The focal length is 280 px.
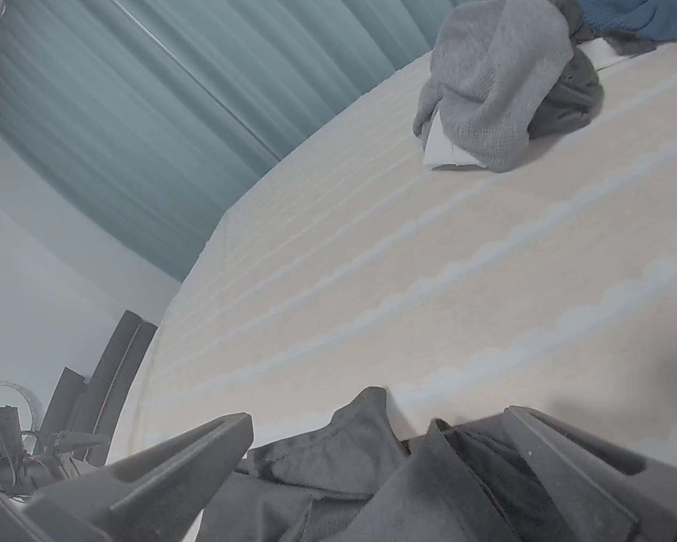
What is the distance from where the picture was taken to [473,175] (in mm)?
240

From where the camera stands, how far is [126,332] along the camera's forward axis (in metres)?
1.928

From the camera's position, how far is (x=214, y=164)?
1565mm

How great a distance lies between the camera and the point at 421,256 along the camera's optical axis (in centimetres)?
22.6

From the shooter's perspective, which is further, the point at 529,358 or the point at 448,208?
the point at 448,208

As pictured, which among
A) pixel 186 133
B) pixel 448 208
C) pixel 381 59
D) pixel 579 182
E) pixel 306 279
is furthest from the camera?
pixel 186 133

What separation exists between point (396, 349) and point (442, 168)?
0.209 metres

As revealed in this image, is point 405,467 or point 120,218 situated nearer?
point 405,467

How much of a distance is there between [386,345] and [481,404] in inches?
3.28

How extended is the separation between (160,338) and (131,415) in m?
0.271

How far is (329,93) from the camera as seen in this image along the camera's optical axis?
48.87 inches

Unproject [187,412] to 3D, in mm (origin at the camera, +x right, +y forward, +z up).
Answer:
(-237, 372, -213)

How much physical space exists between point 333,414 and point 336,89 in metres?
1.441

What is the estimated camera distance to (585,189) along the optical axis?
146mm

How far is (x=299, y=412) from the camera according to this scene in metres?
0.217

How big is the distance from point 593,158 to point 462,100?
127 millimetres

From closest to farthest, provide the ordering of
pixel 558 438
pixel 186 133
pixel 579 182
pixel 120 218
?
pixel 558 438 < pixel 579 182 < pixel 186 133 < pixel 120 218

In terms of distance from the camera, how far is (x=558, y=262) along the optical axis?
13.7 cm

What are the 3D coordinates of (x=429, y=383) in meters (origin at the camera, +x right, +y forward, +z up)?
(0.055, 0.155, -0.069)

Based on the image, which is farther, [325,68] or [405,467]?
[325,68]

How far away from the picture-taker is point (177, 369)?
51.4cm

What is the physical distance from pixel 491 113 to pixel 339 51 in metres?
1.283

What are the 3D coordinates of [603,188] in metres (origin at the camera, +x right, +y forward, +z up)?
(0.182, 0.136, 0.060)
